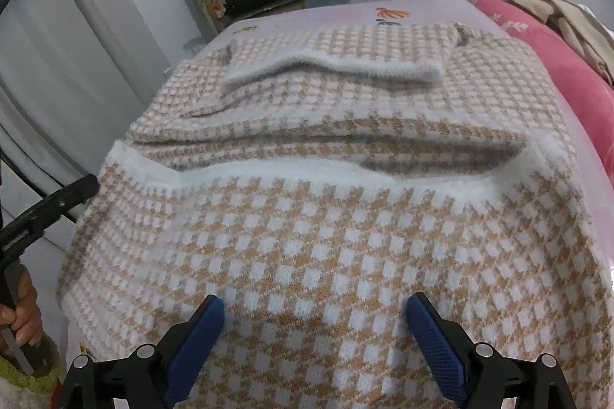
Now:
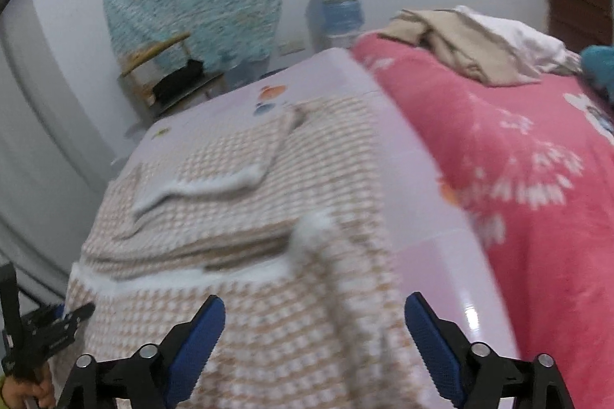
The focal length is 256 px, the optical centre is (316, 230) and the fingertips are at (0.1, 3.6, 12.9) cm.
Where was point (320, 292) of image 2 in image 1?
[538, 232]
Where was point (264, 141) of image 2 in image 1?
[435, 43]
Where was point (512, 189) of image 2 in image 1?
out of view
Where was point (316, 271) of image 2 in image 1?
[540, 203]
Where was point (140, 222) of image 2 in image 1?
[234, 95]
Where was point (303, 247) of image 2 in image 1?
[535, 169]
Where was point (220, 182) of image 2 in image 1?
[385, 64]
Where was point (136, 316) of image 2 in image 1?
[230, 218]
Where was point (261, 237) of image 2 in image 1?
[470, 140]
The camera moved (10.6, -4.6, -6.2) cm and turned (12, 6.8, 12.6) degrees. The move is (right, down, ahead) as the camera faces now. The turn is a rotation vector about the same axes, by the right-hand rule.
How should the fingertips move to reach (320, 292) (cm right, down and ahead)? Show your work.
Same point in image 1: (538, 232)
Lens distortion: too large to triangulate
Depth ≈ 17.2 cm
Right of the camera = (x - centre x) · depth / focal length = (320 - 316) · 17.2 / 256 = 0.3 cm
Down from the camera = (y - centre y) · depth / focal length = (292 - 230) · 17.2 / 256 = 4.2 cm
Offset = (right, down, depth) - fingertips = (0.3, 4.2, 17.2) - (0.1, 3.6, 12.9) = (0.2, 0.6, 4.3) cm
Is that point where the fingertips would close? no
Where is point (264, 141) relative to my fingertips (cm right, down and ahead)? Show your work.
Same point in image 1: (435, 43)
Lens distortion: too large to triangulate
Depth ≈ 26.6 cm
Right of the camera ≈ -5.7 cm
Down from the camera ≈ -9.9 cm
Offset = (right, down, depth) - fingertips = (-5.7, -9.9, 26.6) - (0.1, 3.6, 12.9) = (-5.8, -13.5, 13.7) cm
Is that point where the fingertips would close? no
